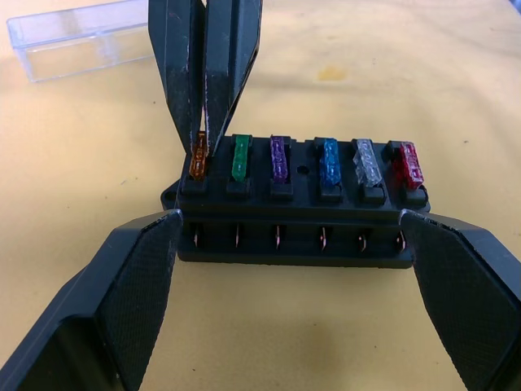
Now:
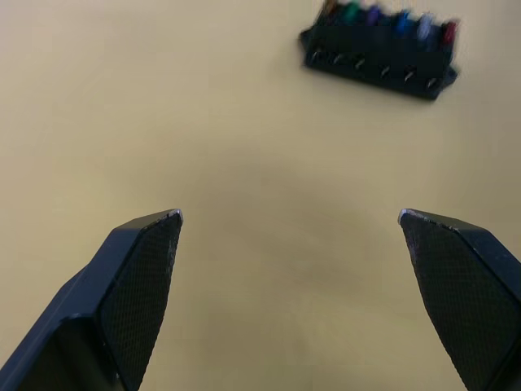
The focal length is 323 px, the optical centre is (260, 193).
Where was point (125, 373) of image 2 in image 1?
on the gripper
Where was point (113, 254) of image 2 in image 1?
on the gripper
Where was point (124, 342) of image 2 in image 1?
on the gripper
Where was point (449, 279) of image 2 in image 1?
on the gripper
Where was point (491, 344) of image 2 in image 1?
on the gripper
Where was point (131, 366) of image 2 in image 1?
on the gripper
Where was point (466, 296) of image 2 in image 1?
on the gripper
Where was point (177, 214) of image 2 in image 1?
on the gripper
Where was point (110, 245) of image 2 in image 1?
on the gripper
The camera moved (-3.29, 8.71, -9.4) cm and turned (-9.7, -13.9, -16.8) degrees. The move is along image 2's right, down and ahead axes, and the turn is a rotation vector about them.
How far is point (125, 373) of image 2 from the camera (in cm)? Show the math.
Same point in image 1: it moves with the camera, so can't triangulate
Depth by eye ~ 6.3 cm
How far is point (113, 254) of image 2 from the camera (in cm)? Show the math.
Same point in image 1: it moves with the camera, so can't triangulate
Depth by eye ~ 6.6 cm
